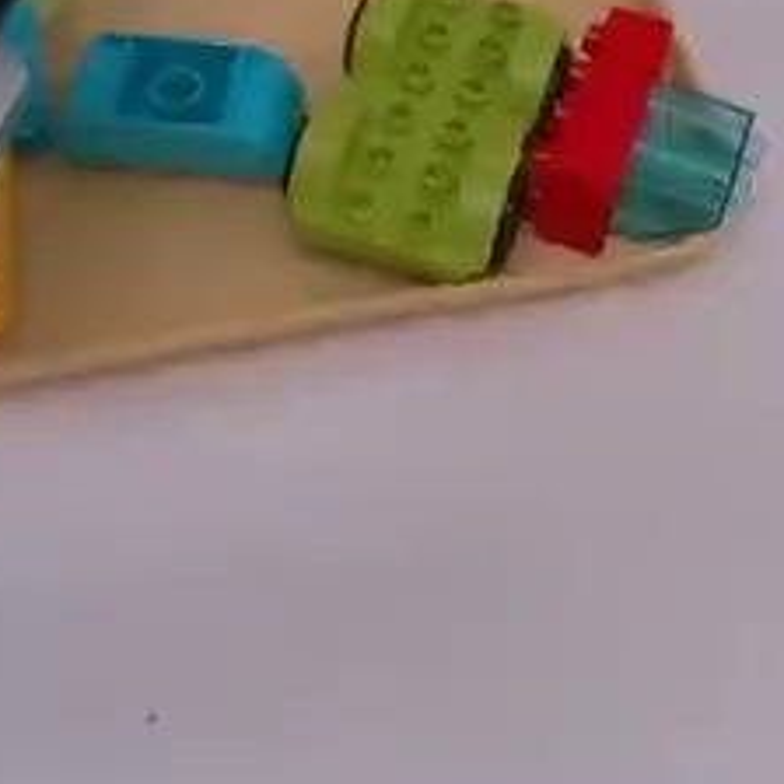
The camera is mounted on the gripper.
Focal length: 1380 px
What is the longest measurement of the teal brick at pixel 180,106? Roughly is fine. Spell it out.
six centimetres

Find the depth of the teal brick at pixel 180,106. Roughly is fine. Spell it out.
thirty-seven centimetres

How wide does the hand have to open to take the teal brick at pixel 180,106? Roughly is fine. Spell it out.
four centimetres

